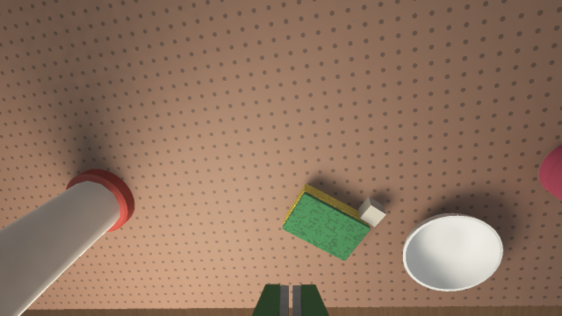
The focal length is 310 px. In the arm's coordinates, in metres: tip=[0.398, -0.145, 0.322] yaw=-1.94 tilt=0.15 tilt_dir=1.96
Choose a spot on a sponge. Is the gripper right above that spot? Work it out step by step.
Sponge: pixel (325, 223)
Where the gripper would land: (317, 102)
Offset right in the image ≈ 0.016 m
Offset up in the image ≈ -0.140 m
Image right, in the arm's axes = (cos(yaw), sin(yaw)) = (cos(-1.94), sin(-1.94)) = (-0.361, -0.933)
Image up, in the arm's axes = (-sin(yaw), cos(yaw)) = (0.933, -0.361)
Move = offset right × image right + offset up × image up = 0.016 × (-0.361, -0.933) + (-0.140) × (0.933, -0.361) = (-0.136, 0.036) m
New position = tip + move = (0.398, -0.145) + (-0.136, 0.036) = (0.262, -0.109) m
Distance to move = √((-0.136)² + 0.036²) = 0.141 m
Lined up (within 0.02 m)? 0.141 ≥ 0.02, so no
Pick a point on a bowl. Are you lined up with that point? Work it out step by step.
Bowl: pixel (451, 252)
Where the gripper would land: (317, 102)
Offset right in the image ≈ 0.175 m
Offset up in the image ≈ -0.185 m
Image right, in the arm's axes = (cos(yaw), sin(yaw)) = (cos(-1.94), sin(-1.94)) = (-0.361, -0.933)
Image up, in the arm's axes = (-sin(yaw), cos(yaw)) = (0.933, -0.361)
Move = offset right × image right + offset up × image up = 0.175 × (-0.361, -0.933) + (-0.185) × (0.933, -0.361) = (-0.236, -0.096) m
New position = tip + move = (0.398, -0.145) + (-0.236, -0.096) = (0.162, -0.241) m
Distance to move = √((-0.236)² + (-0.096)²) = 0.255 m
Lined up (within 0.02 m)? 0.255 ≥ 0.02, so no
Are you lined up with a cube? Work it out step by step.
Cube: pixel (371, 211)
Where the gripper would land: (317, 102)
Offset right in the image ≈ 0.069 m
Offset up in the image ≈ -0.125 m
Image right, in the arm's axes = (cos(yaw), sin(yaw)) = (cos(-1.94), sin(-1.94)) = (-0.361, -0.933)
Image up, in the arm's axes = (-sin(yaw), cos(yaw)) = (0.933, -0.361)
Move = offset right × image right + offset up × image up = 0.069 × (-0.361, -0.933) + (-0.125) × (0.933, -0.361) = (-0.142, -0.019) m
New position = tip + move = (0.398, -0.145) + (-0.142, -0.019) = (0.256, -0.164) m
Distance to move = √((-0.142)² + (-0.019)²) = 0.143 m
Lined up (within 0.02 m)? 0.143 ≥ 0.02, so no
